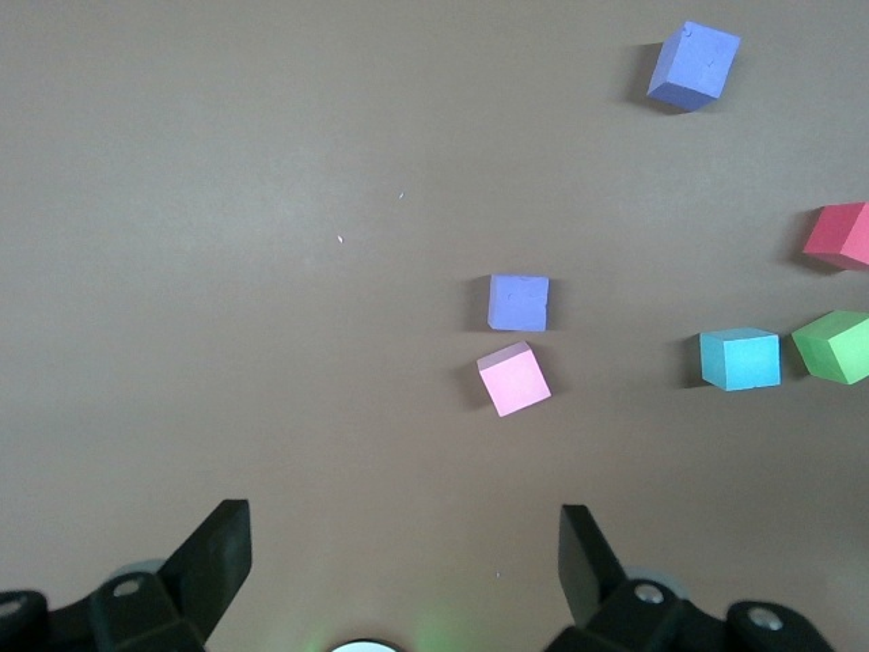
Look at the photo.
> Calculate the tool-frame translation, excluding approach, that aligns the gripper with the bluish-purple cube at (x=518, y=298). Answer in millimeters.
97 millimeters to the right, then 63 millimeters up.
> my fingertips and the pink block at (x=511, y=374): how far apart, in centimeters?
43.9 centimeters.
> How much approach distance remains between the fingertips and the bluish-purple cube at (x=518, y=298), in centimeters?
42.2 centimeters.
